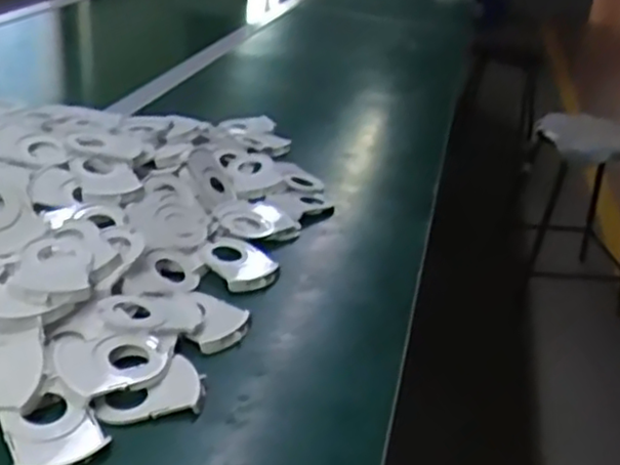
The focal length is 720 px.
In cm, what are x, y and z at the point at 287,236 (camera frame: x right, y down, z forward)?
(-2.3, 0.4, 72.8)

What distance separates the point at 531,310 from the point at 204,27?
125.9cm

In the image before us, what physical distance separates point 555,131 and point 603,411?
2.415ft

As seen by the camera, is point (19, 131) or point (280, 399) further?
point (19, 131)

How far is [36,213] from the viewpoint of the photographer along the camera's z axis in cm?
63.2

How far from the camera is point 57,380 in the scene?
495 mm

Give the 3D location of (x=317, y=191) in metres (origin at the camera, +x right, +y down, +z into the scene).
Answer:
(0.008, -0.048, 0.828)

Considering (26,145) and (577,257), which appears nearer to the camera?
(26,145)

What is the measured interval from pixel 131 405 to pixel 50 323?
9.4 centimetres

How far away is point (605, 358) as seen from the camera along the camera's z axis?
1.775 m

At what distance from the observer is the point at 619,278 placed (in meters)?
2.242

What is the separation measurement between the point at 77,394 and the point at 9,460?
0.190ft

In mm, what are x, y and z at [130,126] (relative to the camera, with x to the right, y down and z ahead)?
(-198, -117, 799)

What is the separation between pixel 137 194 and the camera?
2.239 ft

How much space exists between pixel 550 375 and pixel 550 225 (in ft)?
1.759

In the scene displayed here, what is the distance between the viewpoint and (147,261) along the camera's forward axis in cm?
62.1

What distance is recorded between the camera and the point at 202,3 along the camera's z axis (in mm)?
2090

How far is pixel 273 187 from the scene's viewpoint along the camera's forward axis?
81.0 cm

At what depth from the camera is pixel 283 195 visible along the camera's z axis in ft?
2.630

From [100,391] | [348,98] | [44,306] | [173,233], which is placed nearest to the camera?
[100,391]

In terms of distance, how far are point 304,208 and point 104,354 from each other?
319 millimetres

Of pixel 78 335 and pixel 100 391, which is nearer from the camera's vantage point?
pixel 100 391

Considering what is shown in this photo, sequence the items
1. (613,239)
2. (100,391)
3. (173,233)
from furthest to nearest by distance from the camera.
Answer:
1. (613,239)
2. (173,233)
3. (100,391)
